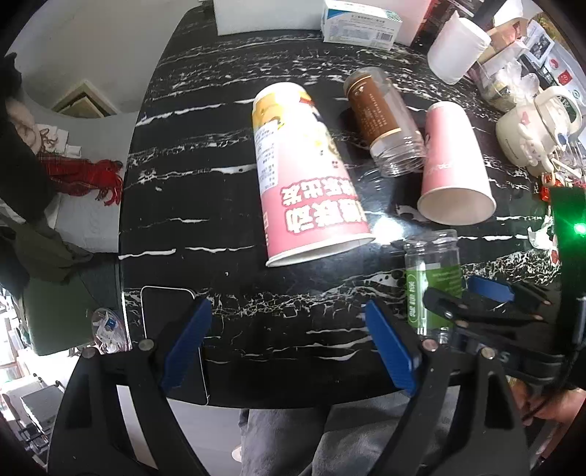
What's the difference between how far point x=233, y=359 is and how far point x=392, y=111 is from the camera? Answer in cm. Return JSON. -> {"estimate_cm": 2.9}
What's the difference between how far point x=427, y=331 is and how far point x=382, y=303 is from the camera? Answer in cm. Return JSON. -> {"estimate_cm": 6.3}
What's the difference between how far point x=348, y=71 is and how far point x=286, y=241 is from the camera? Answer in cm. Return JSON. -> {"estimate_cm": 11.0}
How far is point x=123, y=197 from me, looking through this camera? Answer in cm. Return JSON. -> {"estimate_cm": 23.6}
Between point x=348, y=71 and point x=286, y=241, how far is it? Answer in cm. Return JSON. -> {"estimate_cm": 28.0}
So how far is point x=123, y=197 from point x=392, y=111? Answer in cm. Return JSON. -> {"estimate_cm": 33.5}
